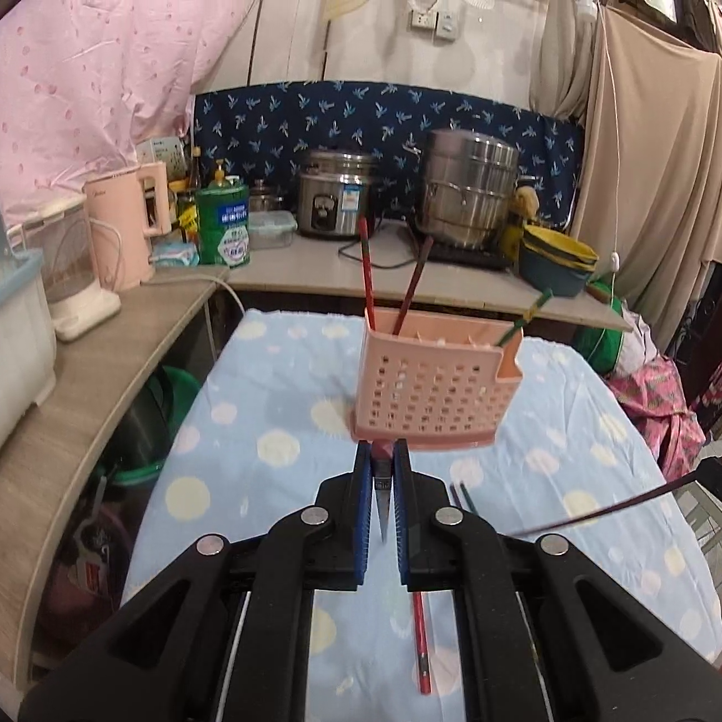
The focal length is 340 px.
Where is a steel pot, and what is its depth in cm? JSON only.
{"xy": [467, 189], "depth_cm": 76.7}
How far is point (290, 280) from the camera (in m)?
0.692
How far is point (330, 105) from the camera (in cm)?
90.5
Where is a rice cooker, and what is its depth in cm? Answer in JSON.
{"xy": [337, 195], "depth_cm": 84.2}
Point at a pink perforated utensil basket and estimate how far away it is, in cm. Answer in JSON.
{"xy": [434, 392], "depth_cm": 35.2}
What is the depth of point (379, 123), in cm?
95.2
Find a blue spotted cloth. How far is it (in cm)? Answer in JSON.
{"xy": [281, 445], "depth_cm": 36.5}
